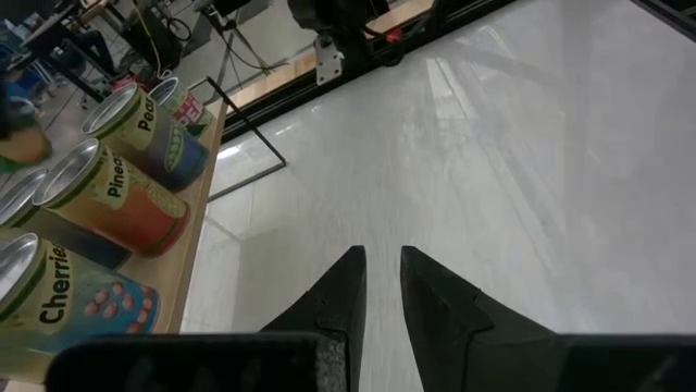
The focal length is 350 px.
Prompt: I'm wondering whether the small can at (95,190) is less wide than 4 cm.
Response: No

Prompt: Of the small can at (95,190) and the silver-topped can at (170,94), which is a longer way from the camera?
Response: The silver-topped can

